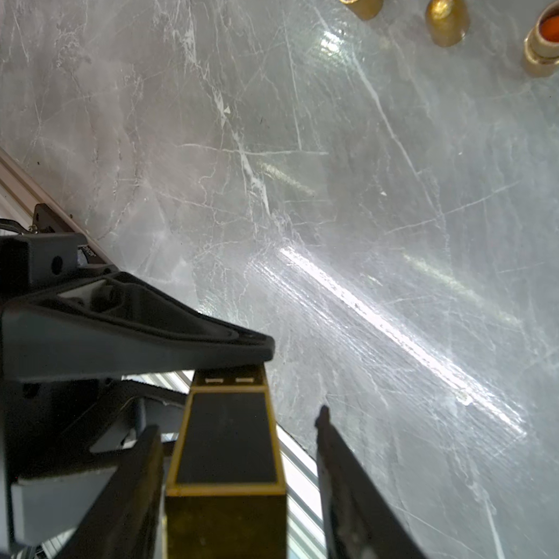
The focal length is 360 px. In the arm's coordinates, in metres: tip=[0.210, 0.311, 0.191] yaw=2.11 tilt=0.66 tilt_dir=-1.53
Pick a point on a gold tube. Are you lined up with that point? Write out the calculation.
Gold tube: pixel (446, 8)
Spot straight below the gripper: (394, 281)
Offset right in the picture: about 0.022 m
Offset up in the picture: about 0.140 m
Picture right, in the arm's axes = (cos(yaw), sin(yaw)) = (cos(2.11), sin(2.11)) = (-0.513, 0.858)
Picture up, in the arm's axes = (-sin(yaw), cos(yaw)) = (-0.858, -0.513)
Move = offset right * picture right + offset up * picture up = 0.022 * (-0.513, 0.858) + 0.140 * (-0.858, -0.513) = (-0.131, -0.053) m
Goal = tip + move = (0.210, 0.311) + (-0.131, -0.053) = (0.079, 0.258) m
Distance to move = sqrt((-0.131)^2 + (-0.053)^2) = 0.141 m
Lined up (within 0.02 m)? 0.141 >= 0.02, so no
